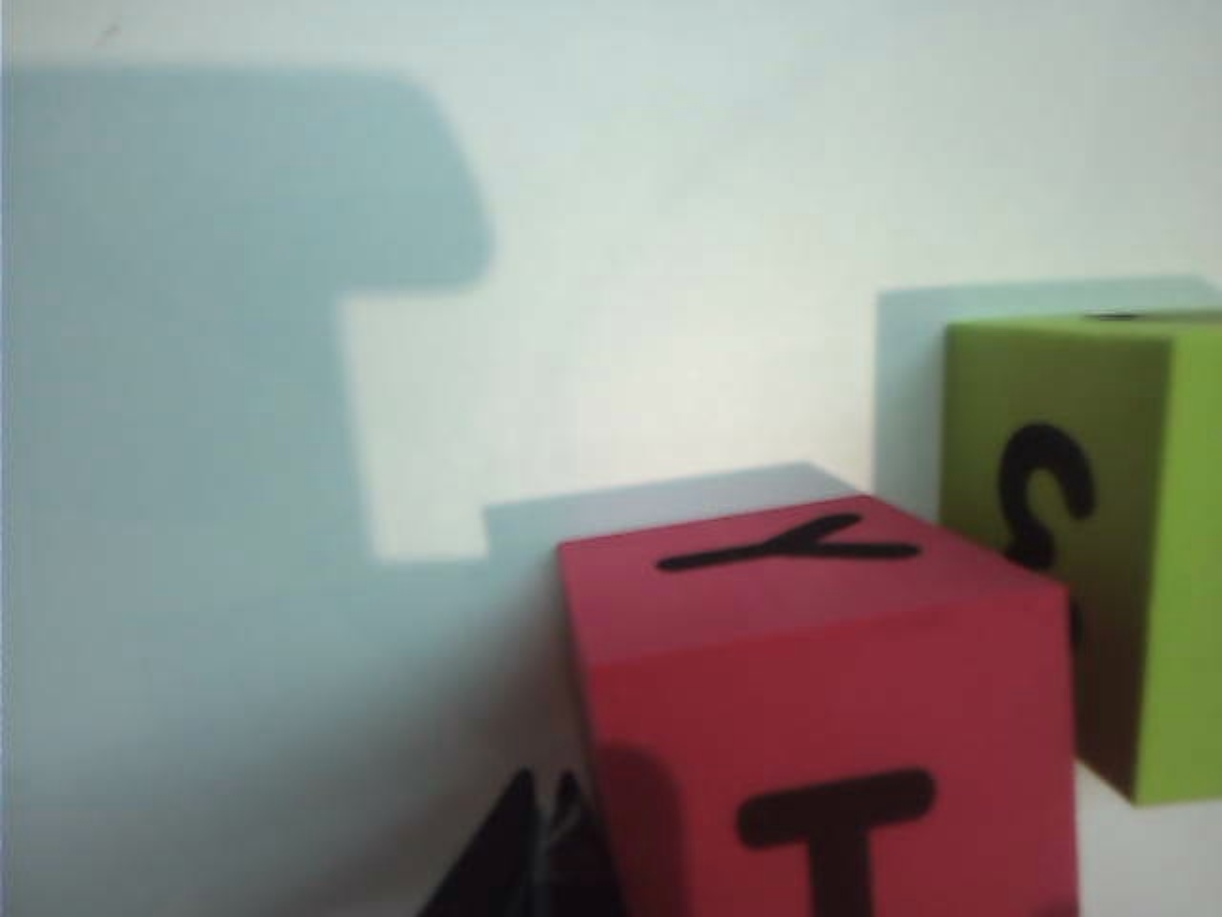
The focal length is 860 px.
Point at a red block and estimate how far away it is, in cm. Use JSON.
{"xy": [833, 725], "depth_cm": 9.0}
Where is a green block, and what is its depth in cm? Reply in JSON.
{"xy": [1083, 419], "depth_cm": 10.3}
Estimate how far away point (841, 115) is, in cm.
13.0
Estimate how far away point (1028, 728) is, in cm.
9.2
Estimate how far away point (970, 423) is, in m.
0.13
